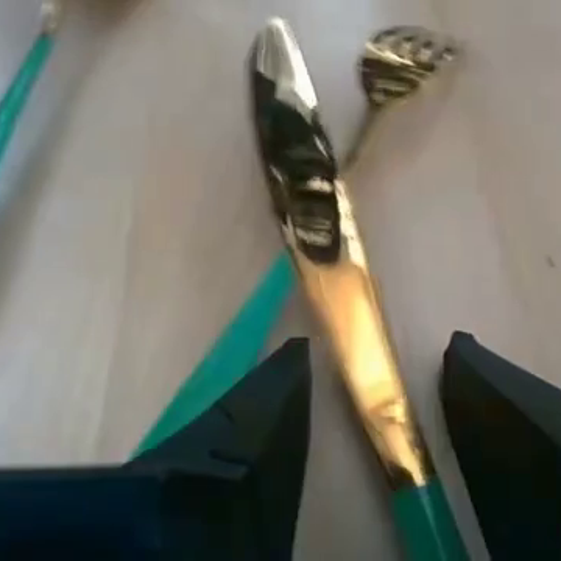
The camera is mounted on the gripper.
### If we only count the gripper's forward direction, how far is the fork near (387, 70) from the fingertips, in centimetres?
Close to 4.5 centimetres.

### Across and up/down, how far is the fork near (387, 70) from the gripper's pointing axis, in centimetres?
Shift 0.4 centimetres right and 6.1 centimetres up.

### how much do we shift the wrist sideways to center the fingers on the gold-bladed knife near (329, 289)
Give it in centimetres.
About 1.1 centimetres left.

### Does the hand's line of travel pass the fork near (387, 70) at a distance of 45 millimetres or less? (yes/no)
no

